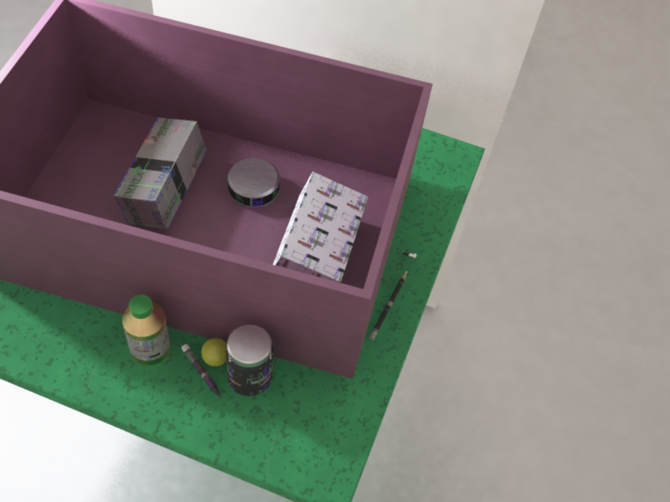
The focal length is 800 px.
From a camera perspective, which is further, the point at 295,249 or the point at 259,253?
the point at 259,253

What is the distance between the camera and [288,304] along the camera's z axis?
1042 millimetres

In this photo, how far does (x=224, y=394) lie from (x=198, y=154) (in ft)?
1.389

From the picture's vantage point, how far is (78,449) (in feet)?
6.055

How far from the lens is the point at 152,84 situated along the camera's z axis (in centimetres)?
135.8

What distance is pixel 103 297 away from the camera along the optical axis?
1.165 meters

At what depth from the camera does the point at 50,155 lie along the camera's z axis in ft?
4.418

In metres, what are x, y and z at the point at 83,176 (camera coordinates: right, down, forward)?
(-0.416, -0.123, 1.330)

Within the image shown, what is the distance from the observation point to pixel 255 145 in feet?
4.596

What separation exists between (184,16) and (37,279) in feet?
2.388

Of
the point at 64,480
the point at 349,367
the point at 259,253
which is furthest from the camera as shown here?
the point at 64,480

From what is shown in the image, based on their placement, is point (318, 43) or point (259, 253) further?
point (318, 43)

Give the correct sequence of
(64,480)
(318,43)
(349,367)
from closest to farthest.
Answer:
1. (349,367)
2. (318,43)
3. (64,480)

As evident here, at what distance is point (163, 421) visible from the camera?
1102 mm

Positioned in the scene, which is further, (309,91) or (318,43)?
(318,43)

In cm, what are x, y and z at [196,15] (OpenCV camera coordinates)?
(-28.4, -48.3, 164.8)

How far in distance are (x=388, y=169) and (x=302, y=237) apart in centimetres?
25.6

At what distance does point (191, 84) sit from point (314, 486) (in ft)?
2.229

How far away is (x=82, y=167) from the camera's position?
134.1 centimetres

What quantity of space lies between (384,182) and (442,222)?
0.122 m

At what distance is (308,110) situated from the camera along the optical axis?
130.7 centimetres

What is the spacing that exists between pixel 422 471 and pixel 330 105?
0.980 m

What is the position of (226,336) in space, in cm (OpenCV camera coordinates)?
(-15.7, 12.4, 116.1)
